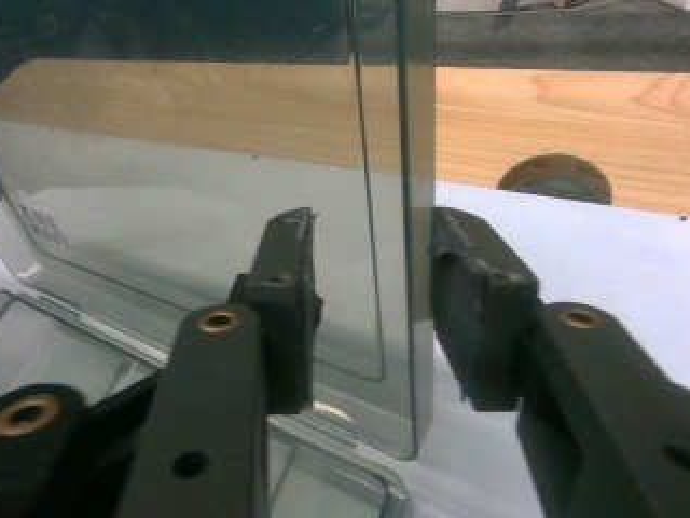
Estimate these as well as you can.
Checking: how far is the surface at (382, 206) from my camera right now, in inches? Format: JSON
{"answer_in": 3.7}

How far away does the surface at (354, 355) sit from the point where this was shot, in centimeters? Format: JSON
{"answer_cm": 12.9}

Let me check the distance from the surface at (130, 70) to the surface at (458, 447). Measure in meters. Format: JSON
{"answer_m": 0.154}

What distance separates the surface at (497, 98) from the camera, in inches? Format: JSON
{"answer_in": 10.4}

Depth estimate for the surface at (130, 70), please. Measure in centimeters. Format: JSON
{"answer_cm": 12.8}

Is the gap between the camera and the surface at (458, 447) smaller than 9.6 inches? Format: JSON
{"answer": true}

